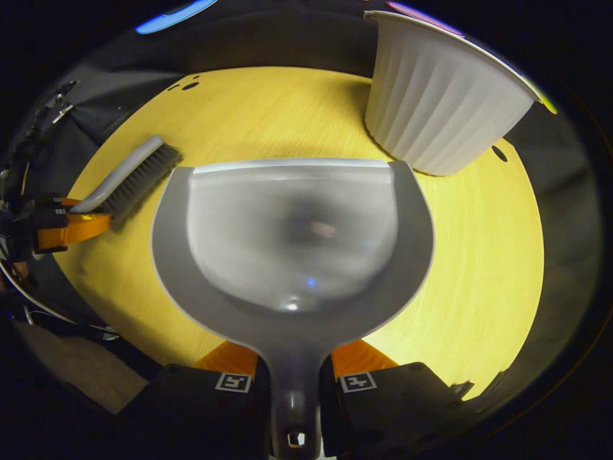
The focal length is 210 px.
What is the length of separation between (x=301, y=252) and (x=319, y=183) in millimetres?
68

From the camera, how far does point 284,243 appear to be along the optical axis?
16.1cm

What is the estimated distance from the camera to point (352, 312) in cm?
13.1

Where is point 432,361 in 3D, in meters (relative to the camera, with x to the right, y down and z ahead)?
(0.175, 0.195, 0.177)

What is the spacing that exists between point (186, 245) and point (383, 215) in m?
0.17

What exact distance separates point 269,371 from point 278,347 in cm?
2.2

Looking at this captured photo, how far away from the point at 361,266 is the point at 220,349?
12.3 centimetres

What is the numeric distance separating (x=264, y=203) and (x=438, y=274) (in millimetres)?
221

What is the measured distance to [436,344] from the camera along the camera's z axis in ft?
0.60

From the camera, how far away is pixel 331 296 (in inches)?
5.88

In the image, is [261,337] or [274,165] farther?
[274,165]

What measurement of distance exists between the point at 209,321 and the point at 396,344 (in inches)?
8.12

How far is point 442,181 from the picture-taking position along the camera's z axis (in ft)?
0.81

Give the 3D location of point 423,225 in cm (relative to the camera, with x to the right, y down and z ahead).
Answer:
(9.0, -0.4, 13.9)

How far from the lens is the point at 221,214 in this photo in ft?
0.54

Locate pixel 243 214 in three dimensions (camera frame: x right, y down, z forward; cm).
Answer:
(-5.2, -1.5, 16.4)

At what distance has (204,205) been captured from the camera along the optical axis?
0.16 m

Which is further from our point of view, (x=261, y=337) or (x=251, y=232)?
(x=251, y=232)

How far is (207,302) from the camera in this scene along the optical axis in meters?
0.12

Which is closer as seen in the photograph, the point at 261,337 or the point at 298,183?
the point at 261,337

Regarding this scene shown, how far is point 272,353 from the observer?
0.308 ft
